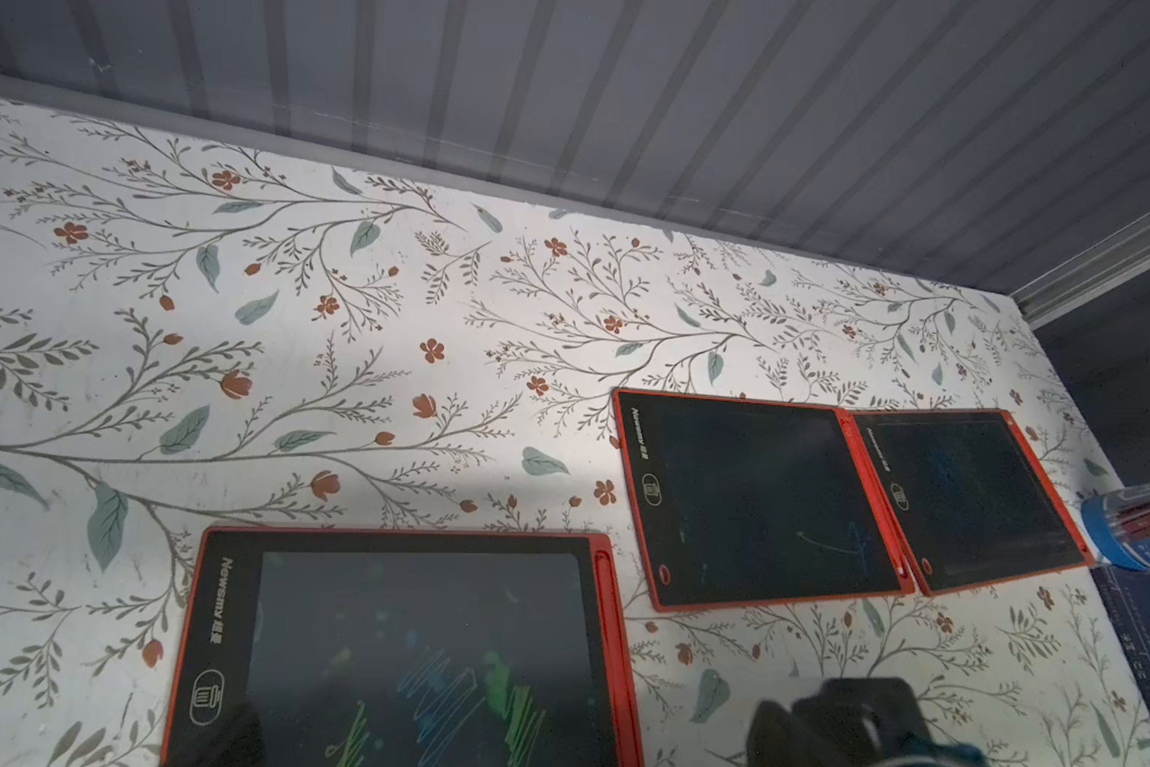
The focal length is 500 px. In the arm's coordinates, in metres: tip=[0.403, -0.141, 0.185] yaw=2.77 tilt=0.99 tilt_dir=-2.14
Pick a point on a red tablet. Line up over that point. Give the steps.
Red tablet: pixel (407, 692)
Going straight down, the gripper lands at: (403, 726)
Error right in the picture ~ 0.001 m
Error up in the picture ~ 0.014 m
Picture right, in the arm's axes = (cos(yaw), sin(yaw)) = (cos(2.77), sin(2.77)) = (-0.932, 0.363)
Picture up, in the arm's axes = (-sin(yaw), cos(yaw)) = (-0.363, -0.932)
Move = error right * picture right + error up * picture up = 0.001 * (-0.932, 0.363) + 0.014 * (-0.363, -0.932) = (-0.006, -0.013) m
New position = tip + move = (0.403, -0.141) + (-0.006, -0.013) = (0.397, -0.154) m
Distance to move = sqrt((-0.006)**2 + (-0.013)**2) = 0.014 m
Lined up already (within 0.02 m)? 0.014 < 0.02, so yes
